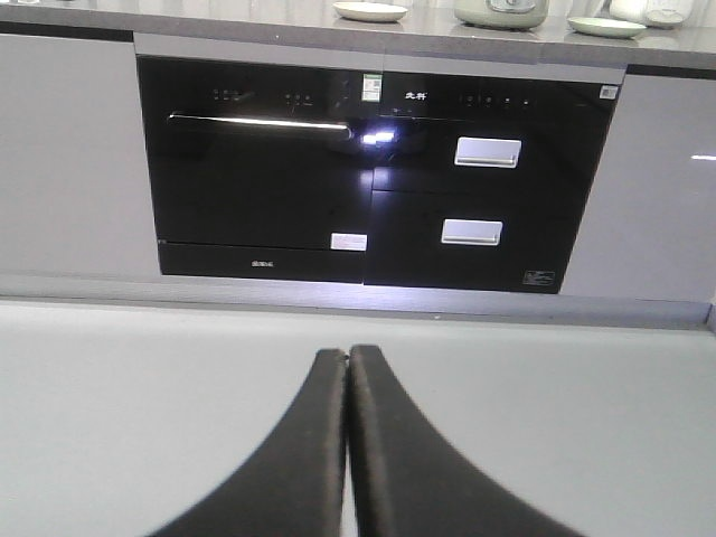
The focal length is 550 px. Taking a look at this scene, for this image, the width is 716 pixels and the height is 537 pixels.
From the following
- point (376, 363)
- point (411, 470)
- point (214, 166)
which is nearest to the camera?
point (411, 470)

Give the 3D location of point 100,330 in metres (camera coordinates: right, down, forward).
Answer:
(-0.664, 0.232, 1.530)

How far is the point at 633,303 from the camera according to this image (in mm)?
1677

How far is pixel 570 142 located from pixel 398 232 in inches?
19.38

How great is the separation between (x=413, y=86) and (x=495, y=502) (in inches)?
53.11

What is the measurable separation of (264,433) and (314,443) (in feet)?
4.064

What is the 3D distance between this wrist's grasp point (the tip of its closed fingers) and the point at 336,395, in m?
0.027

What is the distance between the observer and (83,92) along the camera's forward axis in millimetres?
1325

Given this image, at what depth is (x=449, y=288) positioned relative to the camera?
164.4cm

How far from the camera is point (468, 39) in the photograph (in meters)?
1.279

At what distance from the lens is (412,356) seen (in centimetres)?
151.5

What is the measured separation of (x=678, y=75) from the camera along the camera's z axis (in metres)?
1.334

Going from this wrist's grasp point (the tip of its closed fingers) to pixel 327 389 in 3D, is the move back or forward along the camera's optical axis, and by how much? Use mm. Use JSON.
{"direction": "back", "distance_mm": 24}

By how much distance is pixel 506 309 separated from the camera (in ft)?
5.534

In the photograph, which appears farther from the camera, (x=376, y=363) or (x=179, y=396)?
(x=179, y=396)

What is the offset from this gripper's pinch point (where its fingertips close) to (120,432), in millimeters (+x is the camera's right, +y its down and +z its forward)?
(-486, 377, 1103)

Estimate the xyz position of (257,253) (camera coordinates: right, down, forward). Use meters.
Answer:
(-0.241, 0.022, 1.565)

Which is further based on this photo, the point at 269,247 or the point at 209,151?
the point at 269,247

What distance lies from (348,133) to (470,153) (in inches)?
12.56

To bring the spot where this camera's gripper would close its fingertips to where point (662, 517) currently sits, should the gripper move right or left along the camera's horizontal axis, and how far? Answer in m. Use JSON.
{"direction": "right", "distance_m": 0.633}

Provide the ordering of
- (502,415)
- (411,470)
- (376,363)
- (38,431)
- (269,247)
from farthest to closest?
1. (269,247)
2. (502,415)
3. (38,431)
4. (376,363)
5. (411,470)

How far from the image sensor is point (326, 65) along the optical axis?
1312 mm

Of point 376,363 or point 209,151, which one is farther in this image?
point 209,151

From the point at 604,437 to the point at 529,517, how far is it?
1420 mm

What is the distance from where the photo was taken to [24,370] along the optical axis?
137.9 centimetres

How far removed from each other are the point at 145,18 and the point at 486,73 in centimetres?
78.8

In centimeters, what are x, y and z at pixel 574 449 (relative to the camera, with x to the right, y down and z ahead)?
(51.7, 45.6, 125.7)
